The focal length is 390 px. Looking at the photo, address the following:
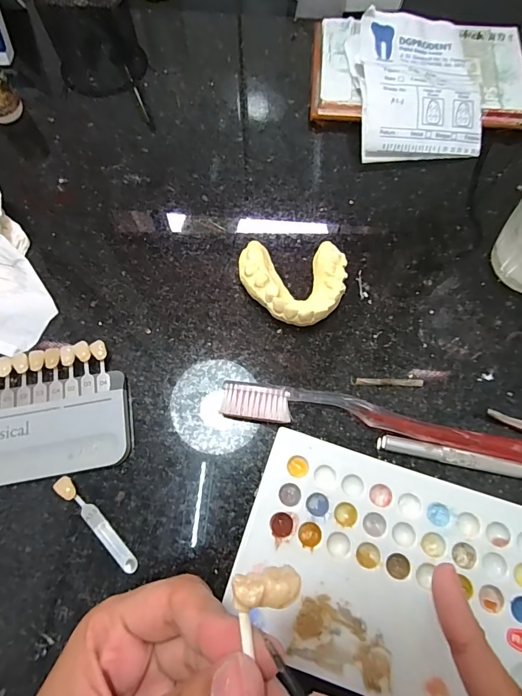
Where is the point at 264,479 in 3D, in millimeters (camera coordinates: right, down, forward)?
(2, 64, 188)

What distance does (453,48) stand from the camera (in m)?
0.275

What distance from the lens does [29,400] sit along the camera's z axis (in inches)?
8.15

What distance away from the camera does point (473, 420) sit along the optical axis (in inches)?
8.20

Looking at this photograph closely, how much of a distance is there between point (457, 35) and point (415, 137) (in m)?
0.094

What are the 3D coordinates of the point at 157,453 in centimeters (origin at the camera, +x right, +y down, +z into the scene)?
(-5.4, 5.5, 20.2)

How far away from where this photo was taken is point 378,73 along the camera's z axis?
25.3 cm

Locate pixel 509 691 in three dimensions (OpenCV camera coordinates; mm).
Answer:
(71, 99, 112)

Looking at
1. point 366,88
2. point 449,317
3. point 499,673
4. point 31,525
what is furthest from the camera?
point 366,88

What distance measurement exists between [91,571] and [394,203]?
269 millimetres

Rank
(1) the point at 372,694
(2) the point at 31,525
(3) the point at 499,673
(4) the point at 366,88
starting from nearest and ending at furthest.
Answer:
(3) the point at 499,673, (1) the point at 372,694, (2) the point at 31,525, (4) the point at 366,88

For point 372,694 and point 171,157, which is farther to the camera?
point 171,157

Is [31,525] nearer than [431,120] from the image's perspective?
Yes

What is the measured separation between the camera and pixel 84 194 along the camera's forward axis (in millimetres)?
258

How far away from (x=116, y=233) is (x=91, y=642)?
21.1cm

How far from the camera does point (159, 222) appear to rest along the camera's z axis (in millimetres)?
250

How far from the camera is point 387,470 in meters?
0.191

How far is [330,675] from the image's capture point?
0.530 feet

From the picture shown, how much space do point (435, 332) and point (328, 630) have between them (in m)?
0.159

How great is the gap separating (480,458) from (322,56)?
0.938ft

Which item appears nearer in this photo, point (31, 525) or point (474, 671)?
point (474, 671)

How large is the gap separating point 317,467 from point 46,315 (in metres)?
0.172

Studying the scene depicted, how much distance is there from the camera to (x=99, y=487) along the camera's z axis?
196 mm
